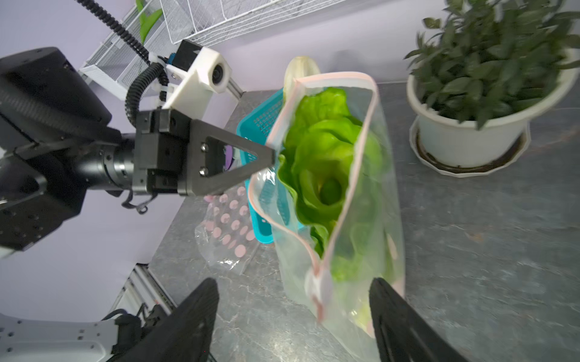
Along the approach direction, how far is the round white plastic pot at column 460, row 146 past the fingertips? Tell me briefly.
22.7cm.
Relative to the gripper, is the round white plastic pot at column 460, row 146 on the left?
No.
